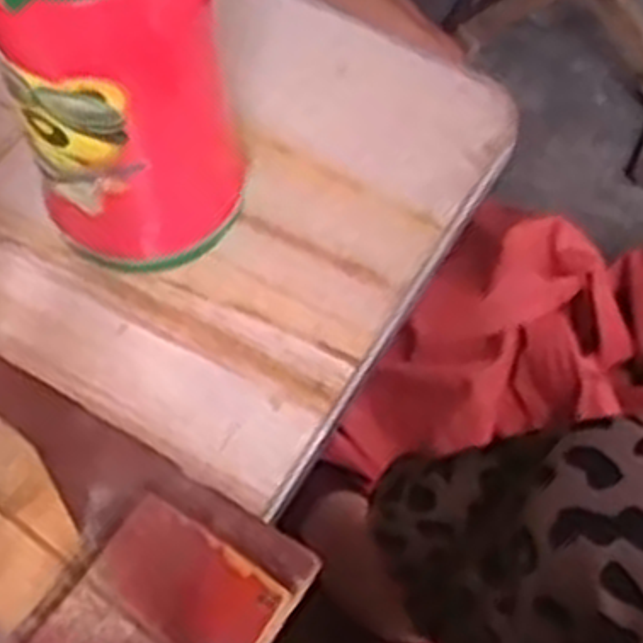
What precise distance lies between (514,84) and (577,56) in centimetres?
6.9

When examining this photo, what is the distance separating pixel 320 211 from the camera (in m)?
0.565

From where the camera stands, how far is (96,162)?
0.478 meters

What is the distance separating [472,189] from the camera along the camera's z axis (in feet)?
1.873

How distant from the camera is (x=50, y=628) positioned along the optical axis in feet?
1.505

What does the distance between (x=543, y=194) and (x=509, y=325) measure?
0.907 ft

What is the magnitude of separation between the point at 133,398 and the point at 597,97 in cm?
83.9

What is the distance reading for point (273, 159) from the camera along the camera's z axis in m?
0.580

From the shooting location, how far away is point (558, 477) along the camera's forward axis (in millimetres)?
531

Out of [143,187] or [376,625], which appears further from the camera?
[376,625]

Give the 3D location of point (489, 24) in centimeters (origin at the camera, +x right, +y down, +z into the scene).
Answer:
(16.7, -29.6, 127.5)

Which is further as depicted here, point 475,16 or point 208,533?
point 475,16

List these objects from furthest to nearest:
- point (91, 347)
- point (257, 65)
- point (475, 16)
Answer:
point (475, 16)
point (257, 65)
point (91, 347)

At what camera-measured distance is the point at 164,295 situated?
550mm

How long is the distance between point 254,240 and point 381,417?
42.5 centimetres

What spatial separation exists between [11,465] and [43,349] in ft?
0.482

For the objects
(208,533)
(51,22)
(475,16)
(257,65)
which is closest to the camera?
(51,22)

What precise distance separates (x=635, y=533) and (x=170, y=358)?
19.6 centimetres

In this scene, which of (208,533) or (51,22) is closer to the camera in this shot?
(51,22)

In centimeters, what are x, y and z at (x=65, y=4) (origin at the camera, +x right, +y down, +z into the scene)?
(-8.4, -10.4, 42.6)

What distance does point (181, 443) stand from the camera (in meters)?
0.517

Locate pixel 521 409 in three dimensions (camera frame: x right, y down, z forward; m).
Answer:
(0.147, 0.064, 0.962)

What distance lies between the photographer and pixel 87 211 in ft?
1.694
